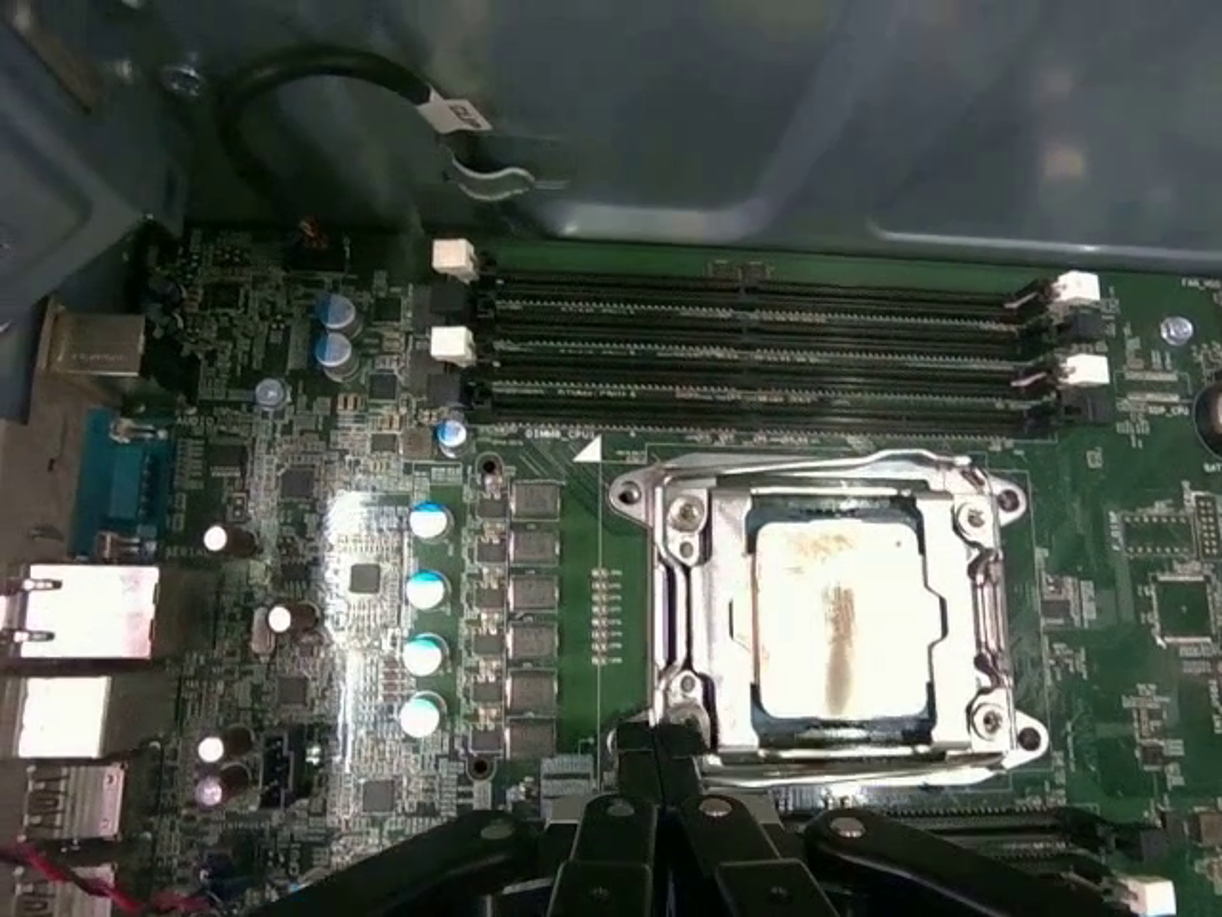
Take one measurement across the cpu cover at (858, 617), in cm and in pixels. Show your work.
True span: about 8.2 cm
Edge pixels: (656, 622), (1005, 615)
Apparent span = sqrt((1005 - 656)^2 + (622 - 615)^2) = 349 px
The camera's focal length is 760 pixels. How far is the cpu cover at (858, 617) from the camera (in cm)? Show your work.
Depth = focal length * true span / apparent span = 760 * 8.2 / 349 = 17.9 cm
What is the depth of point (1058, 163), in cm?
15.6
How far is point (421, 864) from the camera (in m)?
0.096
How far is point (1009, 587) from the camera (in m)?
0.182
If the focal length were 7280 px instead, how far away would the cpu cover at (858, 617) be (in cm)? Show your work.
Depth = focal length * true span / apparent span = 7280 * 8.2 / 349 = 171.0 cm
